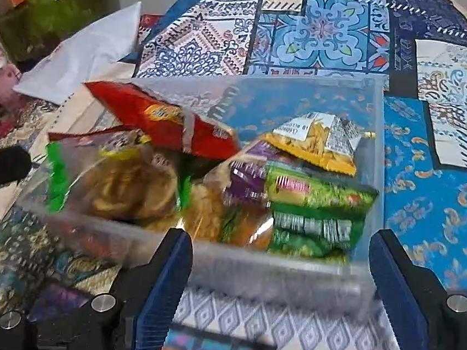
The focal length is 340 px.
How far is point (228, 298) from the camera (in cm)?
21.2
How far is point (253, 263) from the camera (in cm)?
15.7
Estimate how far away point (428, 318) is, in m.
0.068
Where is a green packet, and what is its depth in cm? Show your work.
Location: (289, 186)
Opposite edges: (265, 181), (371, 205)
Size in pixels = √((371 - 265)² + (205 - 181)²) = 109 px
Actual size ≈ 5.5 cm
Distance from the camera = focal length × actual size / size in pixels = 340 × 5.5 / 109 = 17.2 cm
